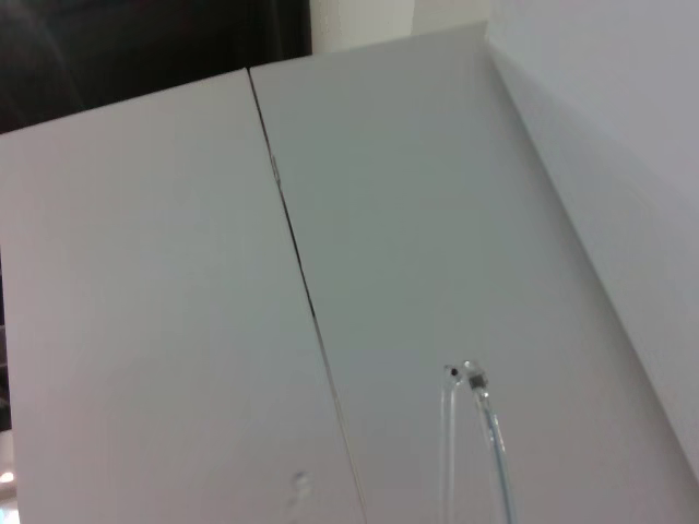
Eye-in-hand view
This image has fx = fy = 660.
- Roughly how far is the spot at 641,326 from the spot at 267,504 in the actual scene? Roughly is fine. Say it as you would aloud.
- four hundred forty millimetres
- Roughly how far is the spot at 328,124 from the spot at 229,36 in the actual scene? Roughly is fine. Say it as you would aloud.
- two thousand one hundred eighty-eight millimetres
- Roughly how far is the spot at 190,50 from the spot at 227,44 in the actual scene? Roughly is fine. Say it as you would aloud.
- one hundred sixty-two millimetres
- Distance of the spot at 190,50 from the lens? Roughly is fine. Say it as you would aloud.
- two thousand eight hundred seventy-nine millimetres
